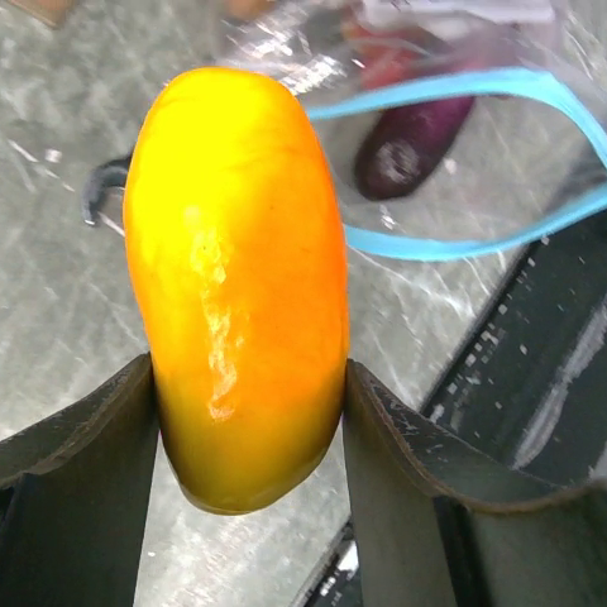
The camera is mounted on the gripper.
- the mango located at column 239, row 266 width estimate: 51 mm.
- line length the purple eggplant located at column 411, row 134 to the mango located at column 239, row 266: 217 mm.
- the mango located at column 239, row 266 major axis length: 107 mm.
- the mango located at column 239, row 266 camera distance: 118 mm.
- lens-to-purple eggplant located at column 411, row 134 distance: 299 mm.
